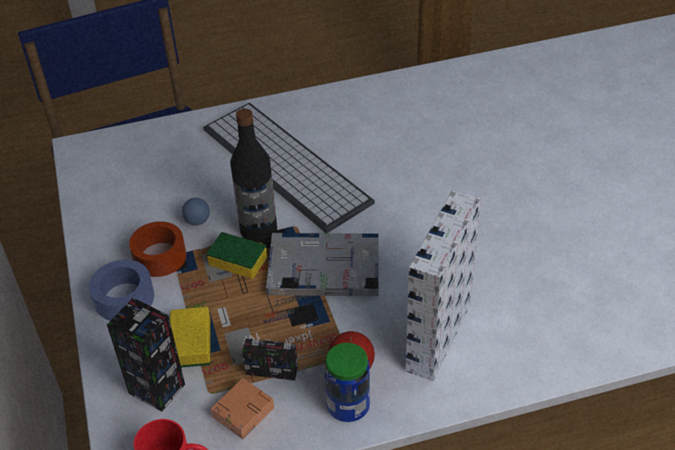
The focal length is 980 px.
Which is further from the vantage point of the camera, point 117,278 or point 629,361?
point 117,278

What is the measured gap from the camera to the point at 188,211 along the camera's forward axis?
1.968 m

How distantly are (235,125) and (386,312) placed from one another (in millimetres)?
620

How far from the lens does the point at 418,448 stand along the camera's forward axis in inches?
106.33

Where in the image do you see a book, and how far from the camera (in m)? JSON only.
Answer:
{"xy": [323, 264], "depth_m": 1.892}

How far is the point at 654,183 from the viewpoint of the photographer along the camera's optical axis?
6.731 ft

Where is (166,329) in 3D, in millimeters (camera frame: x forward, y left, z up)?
(1605, 279, -171)

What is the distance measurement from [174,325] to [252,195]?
288 mm

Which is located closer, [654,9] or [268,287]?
[268,287]

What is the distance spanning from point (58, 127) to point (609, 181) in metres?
1.637

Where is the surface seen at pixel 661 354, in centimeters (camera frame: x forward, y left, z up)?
(174.6, -57.8, -23.0)

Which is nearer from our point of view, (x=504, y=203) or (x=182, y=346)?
(x=182, y=346)

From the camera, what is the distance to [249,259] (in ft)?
6.188

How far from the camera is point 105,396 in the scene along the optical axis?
1.719 metres

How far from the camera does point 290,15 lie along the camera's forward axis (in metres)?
4.186

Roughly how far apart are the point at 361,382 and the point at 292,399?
6.60 inches

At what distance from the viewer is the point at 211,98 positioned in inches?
149.85

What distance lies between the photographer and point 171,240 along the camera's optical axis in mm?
1957
